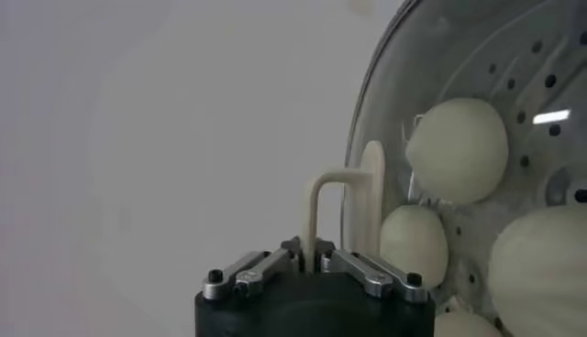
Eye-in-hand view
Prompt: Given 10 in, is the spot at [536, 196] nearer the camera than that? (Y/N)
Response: Y

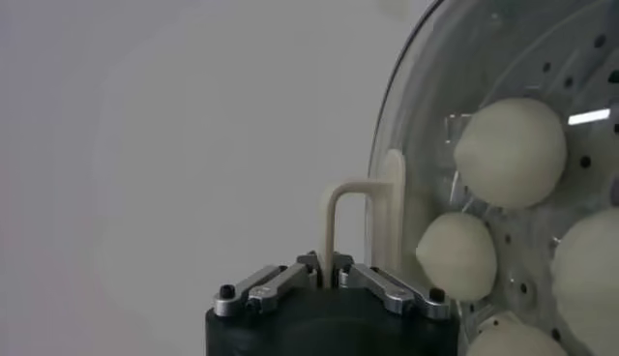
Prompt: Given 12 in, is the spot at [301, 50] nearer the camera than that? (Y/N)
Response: N

